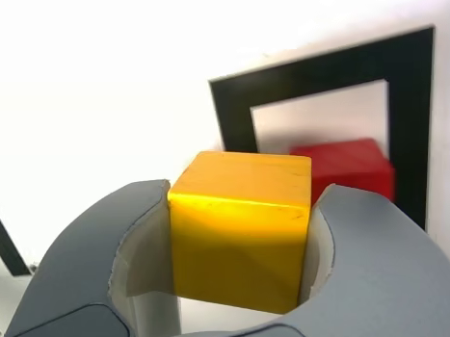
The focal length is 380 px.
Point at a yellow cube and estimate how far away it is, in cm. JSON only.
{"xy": [244, 229], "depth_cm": 10.3}
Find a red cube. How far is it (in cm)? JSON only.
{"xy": [347, 168], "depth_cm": 16.0}
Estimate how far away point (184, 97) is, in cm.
19.6
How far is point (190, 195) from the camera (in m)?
0.10
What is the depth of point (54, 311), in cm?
7.5
